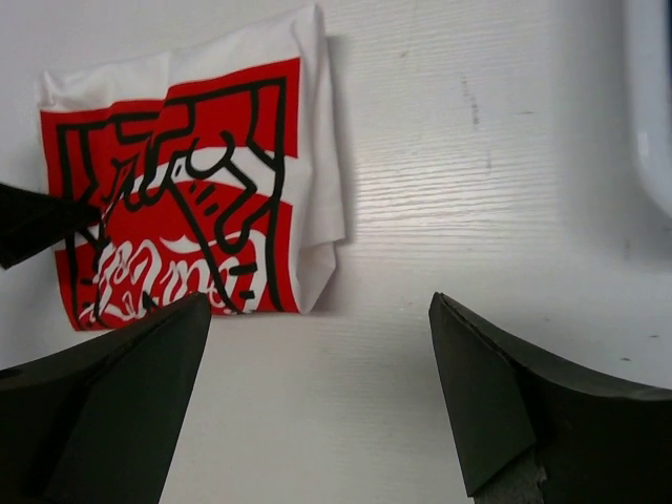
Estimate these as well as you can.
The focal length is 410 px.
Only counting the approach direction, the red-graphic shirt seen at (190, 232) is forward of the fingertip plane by 114 millimetres.
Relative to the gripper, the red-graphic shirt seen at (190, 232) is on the left.
